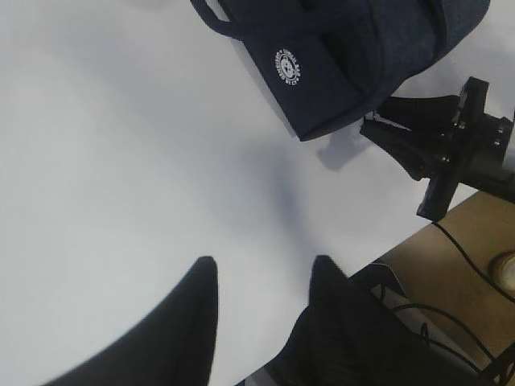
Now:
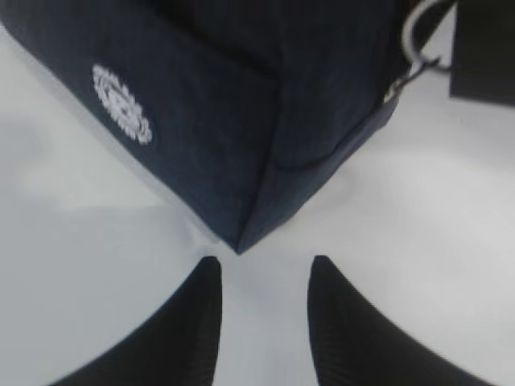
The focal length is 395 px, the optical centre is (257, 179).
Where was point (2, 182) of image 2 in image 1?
[181, 70]
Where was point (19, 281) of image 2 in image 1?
[183, 125]
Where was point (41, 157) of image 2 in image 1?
[203, 63]
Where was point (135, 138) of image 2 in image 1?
[279, 79]
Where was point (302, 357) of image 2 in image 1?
[306, 200]
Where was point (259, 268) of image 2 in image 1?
[298, 157]
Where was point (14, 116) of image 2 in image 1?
[192, 34]
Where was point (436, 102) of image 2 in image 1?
hidden
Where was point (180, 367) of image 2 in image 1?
on the gripper
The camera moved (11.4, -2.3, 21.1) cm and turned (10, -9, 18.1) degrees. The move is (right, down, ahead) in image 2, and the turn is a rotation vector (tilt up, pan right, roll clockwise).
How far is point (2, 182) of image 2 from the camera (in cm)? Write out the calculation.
Match in image 1: (181, 70)
Lens distortion: small
Corrected for the turn = (181, 70) rotated by (-10, 9, -18.1) degrees = (226, 160)
Shift in x = 226 - 2 = 224 px
Pixels from centre = 226 - 257 = -31 px
Depth = (focal length × move right - pixels from centre × move ahead) / shift = (395 × 11.4 - (-31) × 21.1) / 224 = (4503 - (-654.1)) / 224 = 5157.1 / 224 = 23.0 cm
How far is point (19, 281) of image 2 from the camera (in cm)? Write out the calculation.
Match in image 1: (183, 125)
Lens distortion: small
Corrected for the turn = (183, 125) rotated by (-10, 9, -18.1) degrees = (243, 209)
Shift in x = 243 - 19 = 224 px
Pixels from centre = 243 - 257 = -14 px
Depth = (focal length × move right - pixels from centre × move ahead) / shift = (395 × 11.4 - (-14) × 21.1) / 224 = (4503 - (-295.4)) / 224 = 4798.4 / 224 = 21.4 cm
